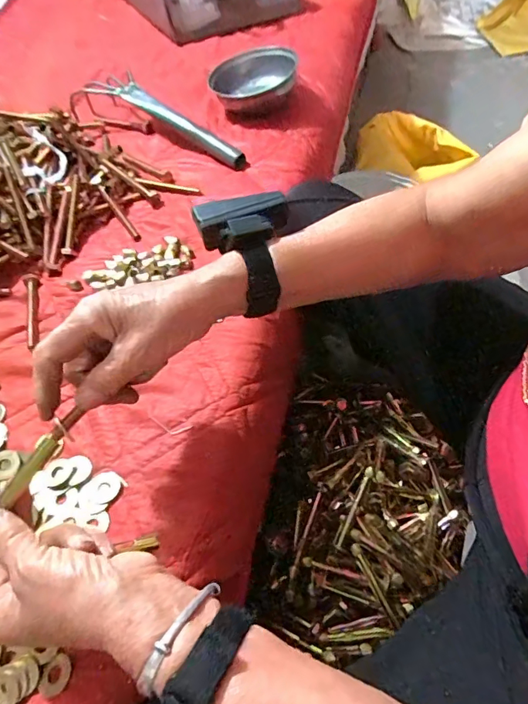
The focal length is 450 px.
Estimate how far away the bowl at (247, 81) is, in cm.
68.9
